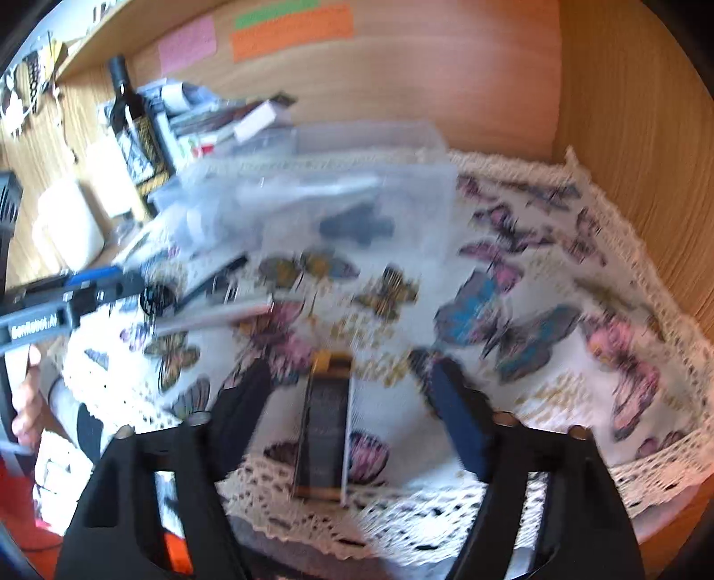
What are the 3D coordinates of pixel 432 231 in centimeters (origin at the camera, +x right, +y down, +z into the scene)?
(5.7, -4.5, 18.3)

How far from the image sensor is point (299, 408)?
0.426 feet

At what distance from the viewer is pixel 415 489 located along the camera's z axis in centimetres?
9.0

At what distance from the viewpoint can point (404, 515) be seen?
82mm

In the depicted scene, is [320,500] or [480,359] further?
[480,359]

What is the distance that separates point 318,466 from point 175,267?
226mm

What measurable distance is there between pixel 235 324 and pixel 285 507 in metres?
0.120

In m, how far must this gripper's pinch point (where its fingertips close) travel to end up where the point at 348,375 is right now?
0.004

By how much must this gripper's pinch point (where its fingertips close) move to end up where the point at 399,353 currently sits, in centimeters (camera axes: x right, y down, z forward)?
(2.6, -0.5, 1.9)

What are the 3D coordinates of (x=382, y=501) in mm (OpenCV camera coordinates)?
(13, 83, 88)

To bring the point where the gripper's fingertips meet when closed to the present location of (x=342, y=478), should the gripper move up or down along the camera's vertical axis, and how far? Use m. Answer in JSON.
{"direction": "down", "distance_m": 0.039}

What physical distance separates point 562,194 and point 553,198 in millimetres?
22

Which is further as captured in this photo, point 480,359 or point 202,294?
point 202,294

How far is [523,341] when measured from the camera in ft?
0.444

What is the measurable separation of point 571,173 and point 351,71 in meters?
0.344

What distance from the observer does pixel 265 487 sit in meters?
0.100

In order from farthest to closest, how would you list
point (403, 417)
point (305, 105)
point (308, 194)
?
point (305, 105)
point (308, 194)
point (403, 417)

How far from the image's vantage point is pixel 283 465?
108mm

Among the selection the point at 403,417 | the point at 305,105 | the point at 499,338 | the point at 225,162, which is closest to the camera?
the point at 403,417

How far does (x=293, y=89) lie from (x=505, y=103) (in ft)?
1.080

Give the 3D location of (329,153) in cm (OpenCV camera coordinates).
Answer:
(-2.8, -19.2, 33.6)

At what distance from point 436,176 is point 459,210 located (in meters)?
0.108

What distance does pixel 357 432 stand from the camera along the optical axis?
0.119m

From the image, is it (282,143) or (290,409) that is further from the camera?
(282,143)

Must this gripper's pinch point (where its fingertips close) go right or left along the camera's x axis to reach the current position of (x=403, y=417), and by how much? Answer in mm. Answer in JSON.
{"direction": "right", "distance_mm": 25}

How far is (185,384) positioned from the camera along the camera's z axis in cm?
14.3

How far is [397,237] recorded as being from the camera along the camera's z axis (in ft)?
0.635
